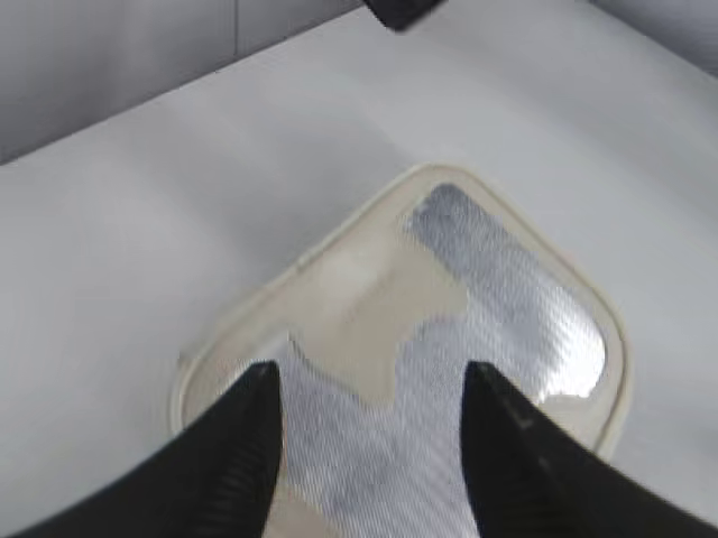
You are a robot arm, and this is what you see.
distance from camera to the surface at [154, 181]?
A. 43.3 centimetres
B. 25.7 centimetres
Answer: A. 43.3 centimetres
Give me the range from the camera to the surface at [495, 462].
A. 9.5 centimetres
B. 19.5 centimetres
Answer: A. 9.5 centimetres
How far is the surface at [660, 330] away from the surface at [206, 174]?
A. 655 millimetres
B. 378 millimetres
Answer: B. 378 millimetres
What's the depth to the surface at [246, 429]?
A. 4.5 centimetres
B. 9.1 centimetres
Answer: B. 9.1 centimetres
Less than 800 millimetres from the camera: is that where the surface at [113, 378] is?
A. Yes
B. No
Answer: A. Yes
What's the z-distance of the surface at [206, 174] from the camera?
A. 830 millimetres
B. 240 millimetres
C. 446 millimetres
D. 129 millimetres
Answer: C. 446 millimetres
